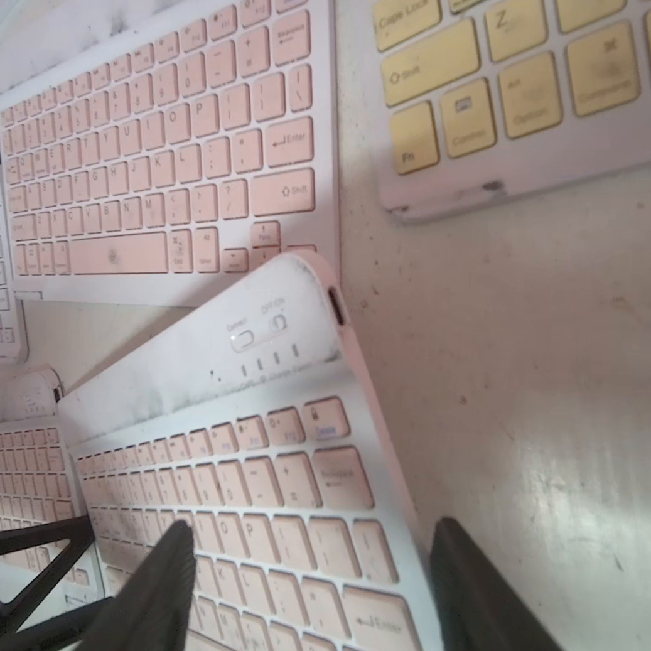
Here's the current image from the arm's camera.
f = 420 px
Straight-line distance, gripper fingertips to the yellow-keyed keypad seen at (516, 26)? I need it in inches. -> 6 in
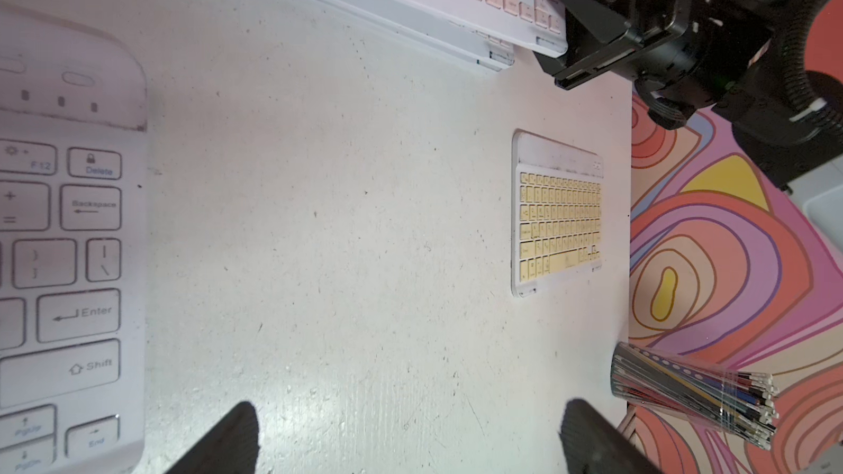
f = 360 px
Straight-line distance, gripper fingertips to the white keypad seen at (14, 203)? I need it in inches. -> 5 in
